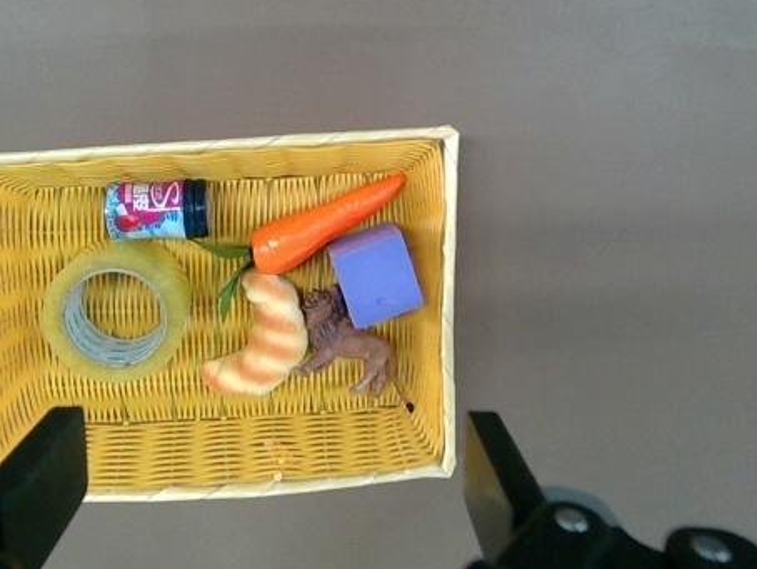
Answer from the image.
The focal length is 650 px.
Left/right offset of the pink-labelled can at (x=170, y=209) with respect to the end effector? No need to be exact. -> left 11 centimeters
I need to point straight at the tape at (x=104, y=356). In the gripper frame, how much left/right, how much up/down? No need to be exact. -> left 17 centimeters, then down 12 centimeters
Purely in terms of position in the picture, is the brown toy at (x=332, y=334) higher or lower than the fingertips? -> higher
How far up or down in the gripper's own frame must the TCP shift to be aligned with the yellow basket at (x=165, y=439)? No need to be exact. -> down 20 centimeters
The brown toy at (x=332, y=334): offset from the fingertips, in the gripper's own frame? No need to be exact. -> right 2 centimeters, then down 11 centimeters, then forward 38 centimeters
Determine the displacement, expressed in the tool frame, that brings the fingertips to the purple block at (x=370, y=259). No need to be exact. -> right 5 centimeters, then down 4 centimeters, then forward 35 centimeters
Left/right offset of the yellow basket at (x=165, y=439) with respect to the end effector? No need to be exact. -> left 12 centimeters
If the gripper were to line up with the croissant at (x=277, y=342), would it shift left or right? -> left
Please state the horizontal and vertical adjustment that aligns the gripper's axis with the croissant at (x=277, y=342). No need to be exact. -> left 2 centimeters, then down 11 centimeters
